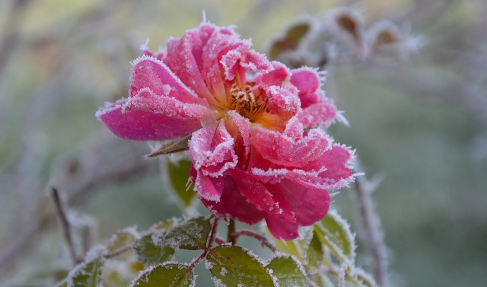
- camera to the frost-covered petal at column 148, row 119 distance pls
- 0.186 metres
